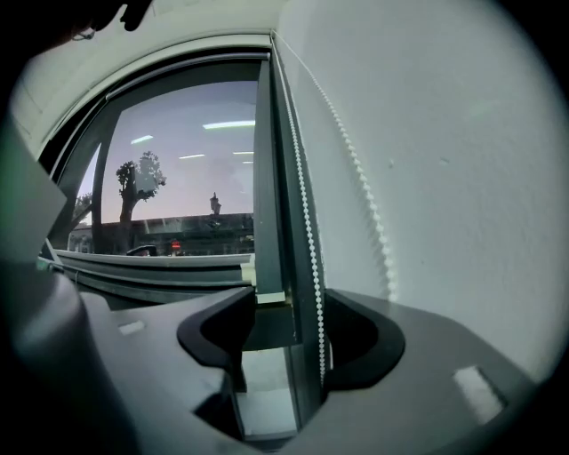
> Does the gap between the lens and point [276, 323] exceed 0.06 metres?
yes
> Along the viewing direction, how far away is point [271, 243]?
roughly 0.163 metres
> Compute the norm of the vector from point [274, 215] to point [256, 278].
roughly 0.081 metres
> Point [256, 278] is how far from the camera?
roughly 0.151 metres
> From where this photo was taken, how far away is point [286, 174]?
roughly 0.163 metres
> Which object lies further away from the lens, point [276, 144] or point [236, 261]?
point [276, 144]
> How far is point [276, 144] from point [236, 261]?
roughly 0.189 metres
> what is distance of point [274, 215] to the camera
roughly 0.172 metres
